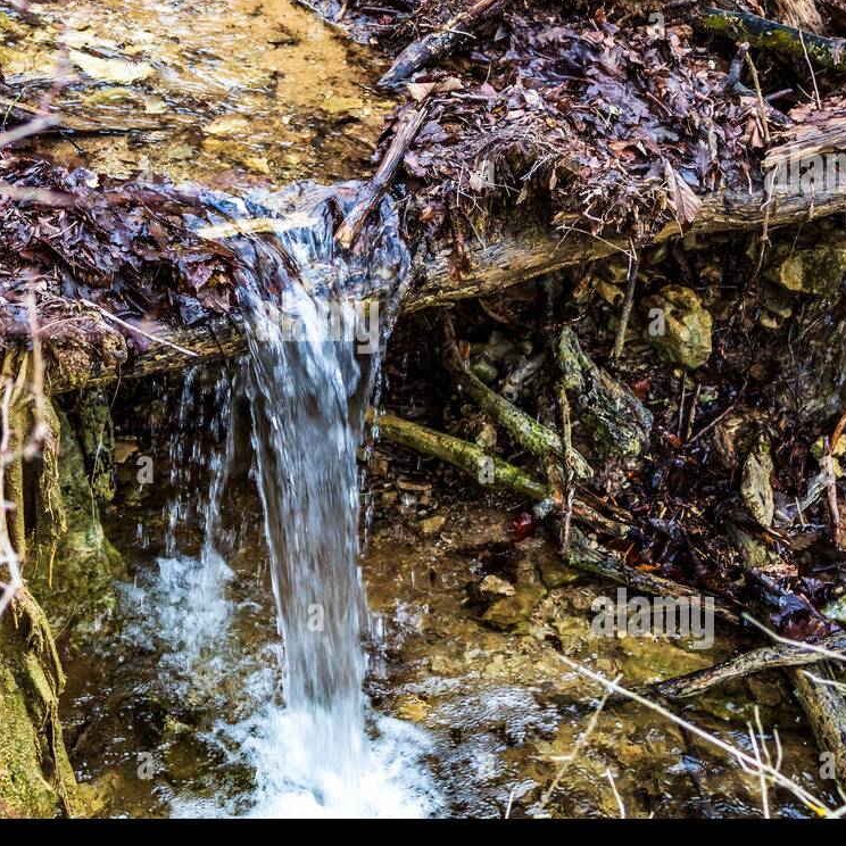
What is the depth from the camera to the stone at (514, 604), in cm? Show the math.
Edges: (488, 625), (543, 585)
Real span across the view ≈ 34.8 cm
Span in pixels = sqrt((543 - 488)^2 + (625 - 585)^2) = 68 px
Focal length ≈ 1070 px
Depth = focal length * real span / span in pixels = 1070 * 34.8 / 68 = 547.6 cm
